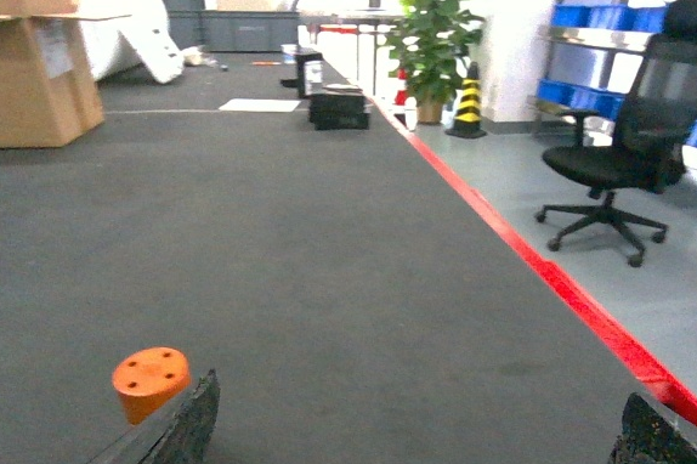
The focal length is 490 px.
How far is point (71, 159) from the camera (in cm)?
98.0
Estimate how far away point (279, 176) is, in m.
0.909
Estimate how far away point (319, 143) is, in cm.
110.0
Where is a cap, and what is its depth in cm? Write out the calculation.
Pixel: (153, 383)
Edges: (121, 399), (183, 352)
Size in the image = sqrt((183 - 121)^2 + (399 - 352)^2) = 78 px
Actual size ≈ 4.8 cm
Distance from the camera = focal length * actual size / size in the image = 490 * 4.8 / 78 = 30.2 cm
